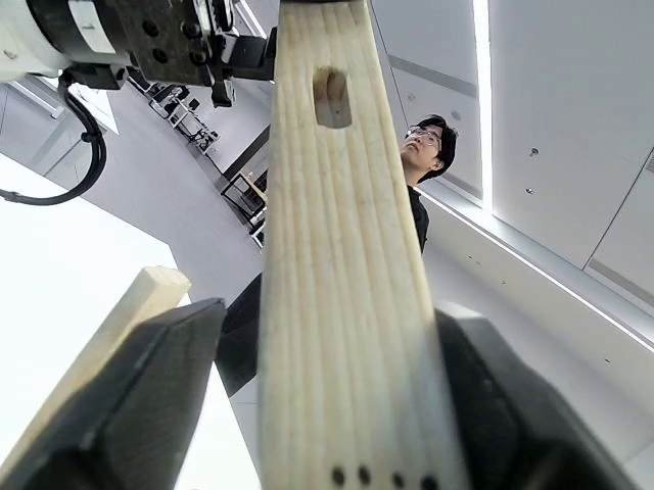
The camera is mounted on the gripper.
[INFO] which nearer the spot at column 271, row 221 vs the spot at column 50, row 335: The spot at column 271, row 221.
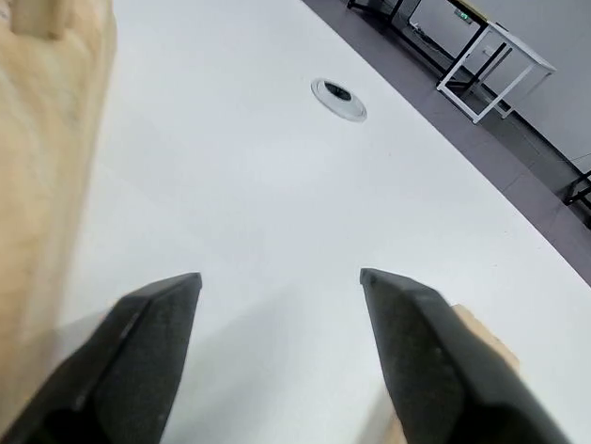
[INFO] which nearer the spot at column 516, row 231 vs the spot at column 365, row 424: The spot at column 365, row 424.
